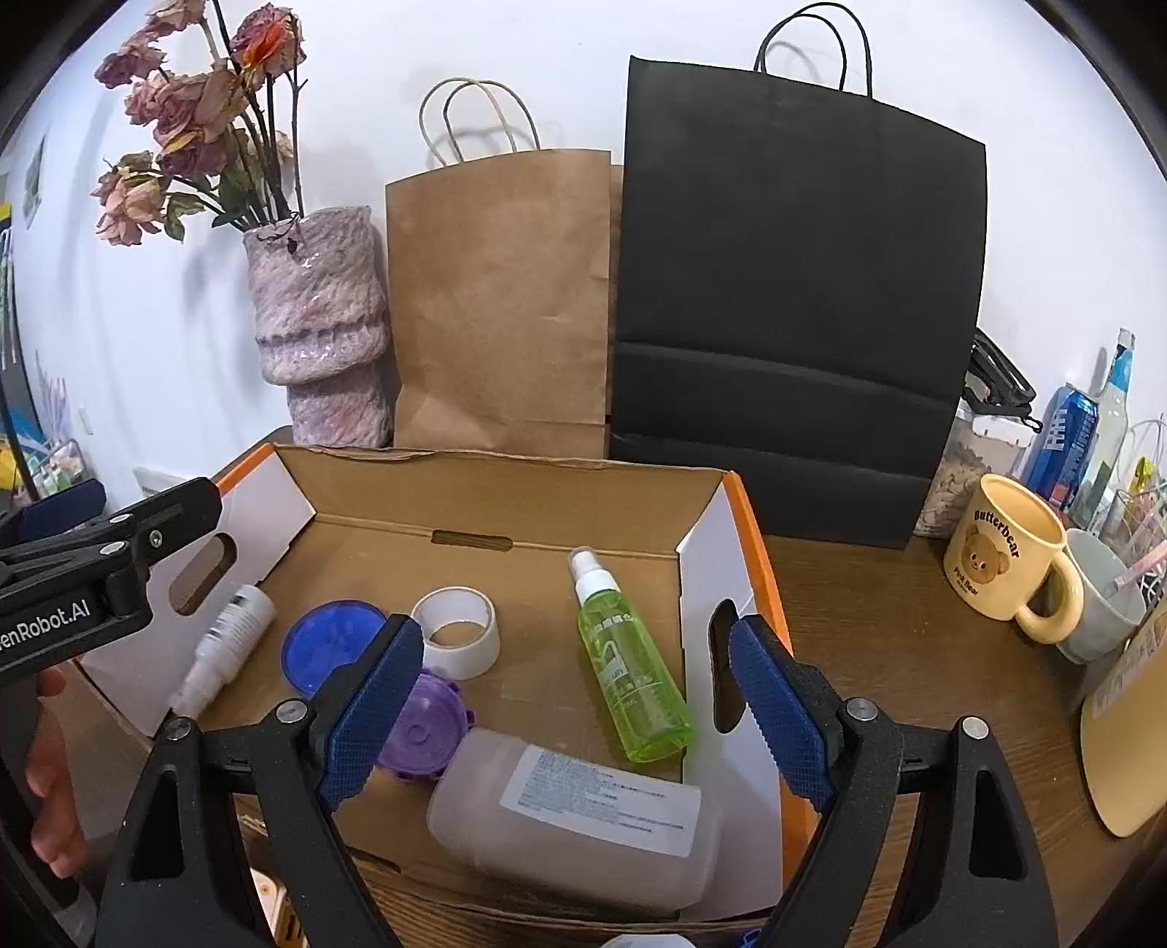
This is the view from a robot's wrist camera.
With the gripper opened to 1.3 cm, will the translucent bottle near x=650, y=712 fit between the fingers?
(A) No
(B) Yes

A

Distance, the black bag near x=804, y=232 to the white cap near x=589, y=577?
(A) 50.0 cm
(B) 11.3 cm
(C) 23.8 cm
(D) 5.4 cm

C

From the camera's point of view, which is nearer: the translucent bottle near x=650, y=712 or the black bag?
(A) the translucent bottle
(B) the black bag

A

